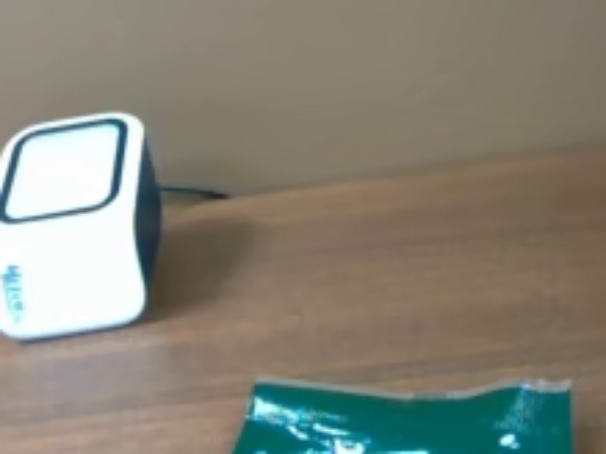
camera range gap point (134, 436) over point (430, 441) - 0.07 meters
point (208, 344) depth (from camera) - 0.48 meters
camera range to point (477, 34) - 0.59 meters
